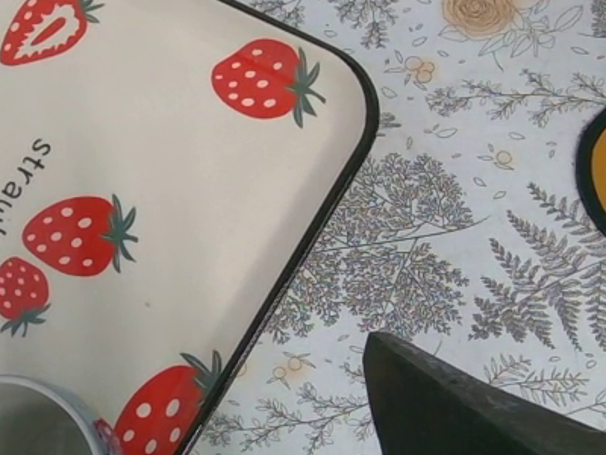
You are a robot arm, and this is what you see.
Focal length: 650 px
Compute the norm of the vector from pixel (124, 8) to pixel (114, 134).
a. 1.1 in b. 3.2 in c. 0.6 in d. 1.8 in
b
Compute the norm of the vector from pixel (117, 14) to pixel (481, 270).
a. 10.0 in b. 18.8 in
a
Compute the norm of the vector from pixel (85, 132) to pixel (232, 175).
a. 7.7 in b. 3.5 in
b
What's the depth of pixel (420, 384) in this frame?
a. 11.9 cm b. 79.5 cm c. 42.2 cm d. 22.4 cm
a
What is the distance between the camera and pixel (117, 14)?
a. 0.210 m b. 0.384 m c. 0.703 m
b
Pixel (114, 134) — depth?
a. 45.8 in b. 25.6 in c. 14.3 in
c
